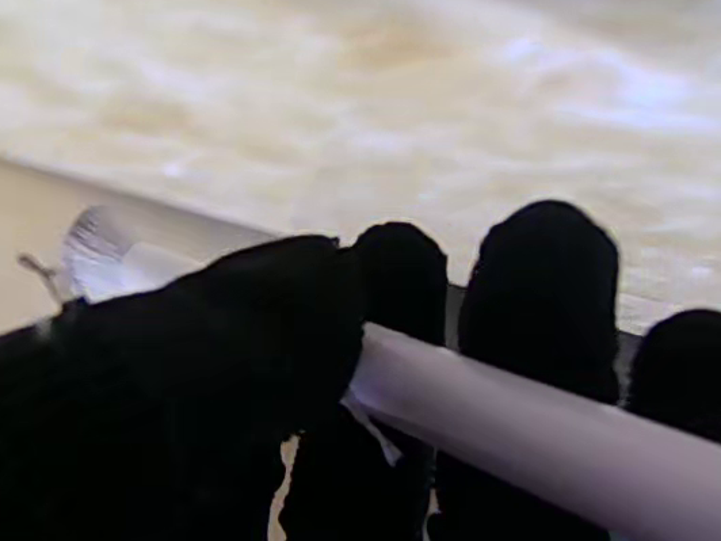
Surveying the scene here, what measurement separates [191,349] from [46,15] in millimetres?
204

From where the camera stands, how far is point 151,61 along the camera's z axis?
24.9cm

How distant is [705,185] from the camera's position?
23.9 cm

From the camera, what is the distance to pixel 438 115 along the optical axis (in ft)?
0.781

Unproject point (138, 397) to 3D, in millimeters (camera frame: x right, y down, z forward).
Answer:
(-21, 12, 67)

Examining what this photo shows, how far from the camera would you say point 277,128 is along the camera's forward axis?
0.920ft

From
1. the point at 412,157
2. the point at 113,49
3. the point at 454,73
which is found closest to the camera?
the point at 454,73

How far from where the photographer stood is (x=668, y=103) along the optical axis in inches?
7.76

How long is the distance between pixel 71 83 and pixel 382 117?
0.426 feet

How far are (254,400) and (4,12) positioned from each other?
219 millimetres

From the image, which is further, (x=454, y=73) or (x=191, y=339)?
(x=454, y=73)

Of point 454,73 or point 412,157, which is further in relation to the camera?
point 412,157

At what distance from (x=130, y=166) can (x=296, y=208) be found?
9.0 cm

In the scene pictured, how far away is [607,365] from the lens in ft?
0.357

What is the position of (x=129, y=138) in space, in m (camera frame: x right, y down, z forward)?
(-0.109, -0.061, 0.344)

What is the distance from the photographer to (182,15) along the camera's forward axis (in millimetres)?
214

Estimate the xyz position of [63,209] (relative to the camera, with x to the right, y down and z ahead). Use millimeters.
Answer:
(-188, -38, 456)

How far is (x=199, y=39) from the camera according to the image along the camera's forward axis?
22.4cm

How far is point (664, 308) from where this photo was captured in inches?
15.52

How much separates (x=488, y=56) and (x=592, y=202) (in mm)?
100

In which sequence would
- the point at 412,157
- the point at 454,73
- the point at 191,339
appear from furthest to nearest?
the point at 412,157 → the point at 454,73 → the point at 191,339

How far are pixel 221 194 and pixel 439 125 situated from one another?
0.186 m

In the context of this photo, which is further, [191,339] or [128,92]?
[128,92]
